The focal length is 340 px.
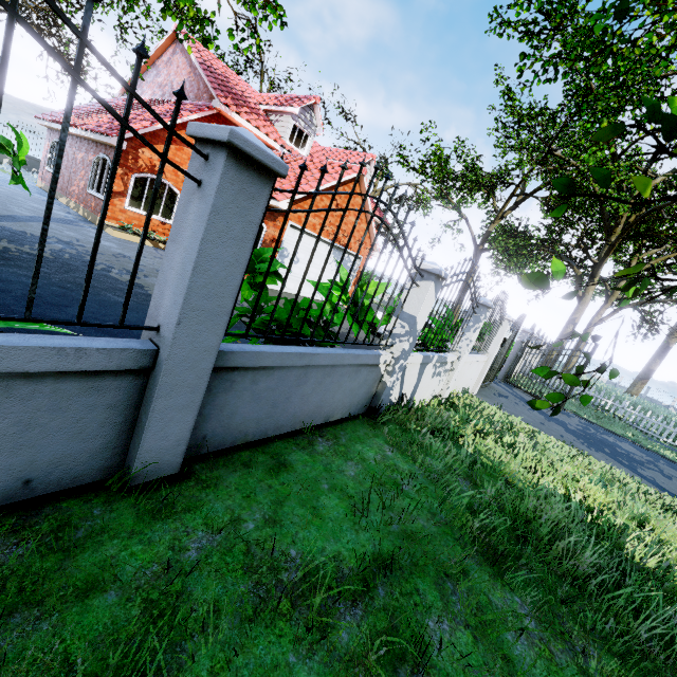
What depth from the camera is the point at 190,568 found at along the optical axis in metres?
1.87

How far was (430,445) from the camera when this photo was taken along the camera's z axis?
4699 millimetres

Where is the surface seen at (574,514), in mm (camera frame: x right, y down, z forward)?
(2979, 2219, 4266)

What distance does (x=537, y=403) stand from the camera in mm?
1283

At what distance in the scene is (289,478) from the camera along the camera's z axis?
290cm

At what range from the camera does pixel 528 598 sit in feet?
8.38

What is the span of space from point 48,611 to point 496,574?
294 centimetres

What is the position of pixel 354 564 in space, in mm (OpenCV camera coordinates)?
(112, 1544, 2314)

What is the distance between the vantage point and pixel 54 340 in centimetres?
172

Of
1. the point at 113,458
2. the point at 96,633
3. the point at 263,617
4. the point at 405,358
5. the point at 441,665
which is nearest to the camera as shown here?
the point at 96,633

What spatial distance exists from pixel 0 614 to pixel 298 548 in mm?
1447

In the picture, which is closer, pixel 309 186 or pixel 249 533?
pixel 249 533

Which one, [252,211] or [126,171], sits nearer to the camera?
[252,211]

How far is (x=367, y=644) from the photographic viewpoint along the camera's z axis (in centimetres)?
184

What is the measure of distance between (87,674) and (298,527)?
1311 millimetres

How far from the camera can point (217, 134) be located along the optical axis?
5.82 feet

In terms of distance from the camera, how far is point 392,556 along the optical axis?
237cm

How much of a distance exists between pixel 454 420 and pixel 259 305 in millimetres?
3995

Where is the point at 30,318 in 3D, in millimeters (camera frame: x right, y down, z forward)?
(-1447, -92, 1589)

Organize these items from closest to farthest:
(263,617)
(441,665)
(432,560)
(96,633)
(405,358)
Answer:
(96,633) < (263,617) < (441,665) < (432,560) < (405,358)

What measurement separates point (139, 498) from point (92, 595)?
62cm

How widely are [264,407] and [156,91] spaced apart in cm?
2157

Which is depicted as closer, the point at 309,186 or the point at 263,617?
the point at 263,617
